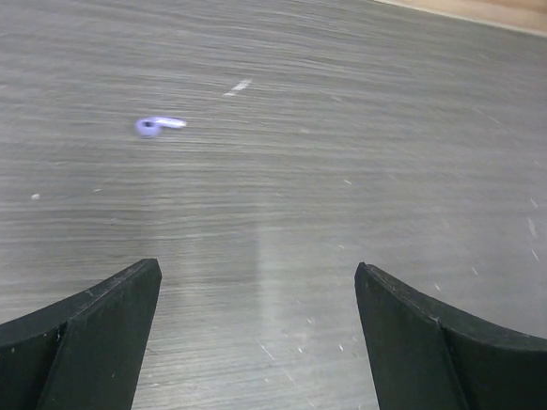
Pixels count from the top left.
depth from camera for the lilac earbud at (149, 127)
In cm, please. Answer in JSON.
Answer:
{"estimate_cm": 24.4}
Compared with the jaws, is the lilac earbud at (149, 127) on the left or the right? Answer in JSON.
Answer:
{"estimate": "left"}
